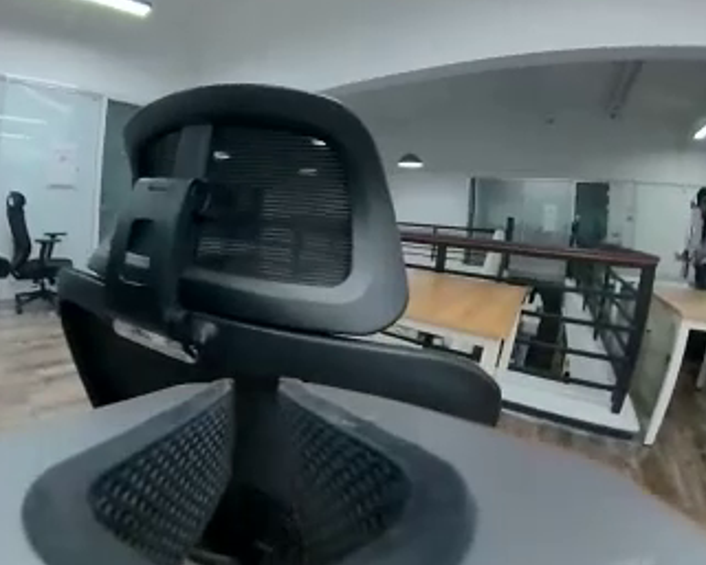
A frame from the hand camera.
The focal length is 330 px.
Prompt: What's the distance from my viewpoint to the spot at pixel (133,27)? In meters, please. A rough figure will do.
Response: About 2.6 m.

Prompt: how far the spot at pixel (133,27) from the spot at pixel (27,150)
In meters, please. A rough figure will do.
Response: About 2.0 m.

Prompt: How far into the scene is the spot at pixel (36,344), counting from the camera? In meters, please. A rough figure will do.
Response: About 1.7 m.

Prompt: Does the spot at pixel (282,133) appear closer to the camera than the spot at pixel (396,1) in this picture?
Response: Yes.

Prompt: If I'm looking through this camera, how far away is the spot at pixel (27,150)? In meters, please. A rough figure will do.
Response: About 2.1 m.

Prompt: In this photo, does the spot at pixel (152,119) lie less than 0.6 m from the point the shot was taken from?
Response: Yes.

